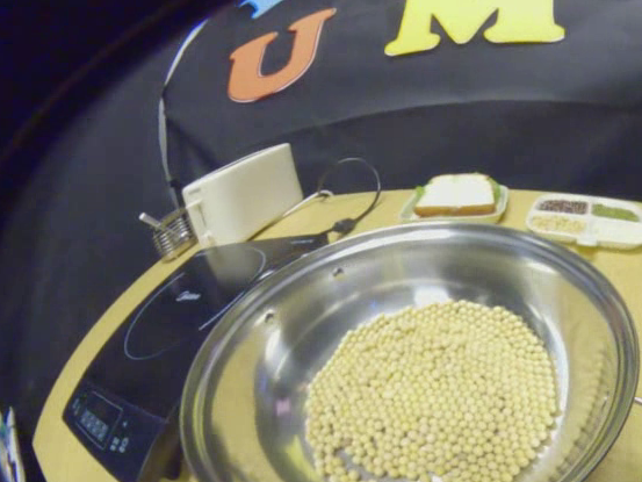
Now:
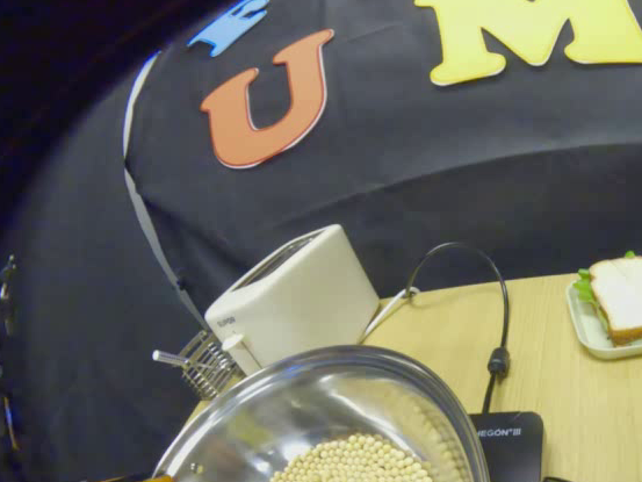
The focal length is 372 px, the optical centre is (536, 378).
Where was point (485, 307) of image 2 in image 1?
[364, 202]
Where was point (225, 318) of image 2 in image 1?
[194, 189]
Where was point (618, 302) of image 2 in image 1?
[434, 194]
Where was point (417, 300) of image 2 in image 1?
[328, 199]
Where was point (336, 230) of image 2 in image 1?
[284, 146]
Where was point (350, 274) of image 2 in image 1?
[285, 176]
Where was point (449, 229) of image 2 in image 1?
[370, 155]
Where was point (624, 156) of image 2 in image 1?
[506, 109]
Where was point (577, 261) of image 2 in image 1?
hidden
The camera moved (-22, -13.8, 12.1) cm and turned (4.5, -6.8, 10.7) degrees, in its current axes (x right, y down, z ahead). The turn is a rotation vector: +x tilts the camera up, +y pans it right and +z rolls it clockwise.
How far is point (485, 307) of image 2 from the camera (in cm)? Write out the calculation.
In image 1: (364, 202)
Lens distortion: too large to triangulate
Depth: about 46.4 cm
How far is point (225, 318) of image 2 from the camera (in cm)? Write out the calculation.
In image 1: (194, 189)
Lens distortion: too large to triangulate
Depth: about 27.7 cm
